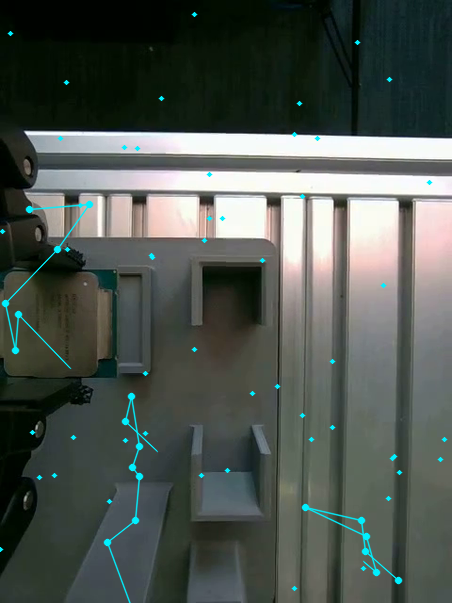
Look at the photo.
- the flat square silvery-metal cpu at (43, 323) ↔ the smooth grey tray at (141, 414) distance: 3.5 inches
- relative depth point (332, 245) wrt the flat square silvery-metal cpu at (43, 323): 2.8 inches
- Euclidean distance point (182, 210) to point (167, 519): 7.1 inches
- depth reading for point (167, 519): 8.5 inches
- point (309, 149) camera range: 8.7 inches
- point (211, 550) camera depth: 8.3 inches
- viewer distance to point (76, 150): 8.6 inches
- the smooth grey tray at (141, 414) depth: 8.4 inches
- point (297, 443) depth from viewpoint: 8.7 inches
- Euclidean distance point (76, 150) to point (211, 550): 9.6 inches
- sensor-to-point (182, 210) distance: 8.7 inches
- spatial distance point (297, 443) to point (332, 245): 4.7 inches
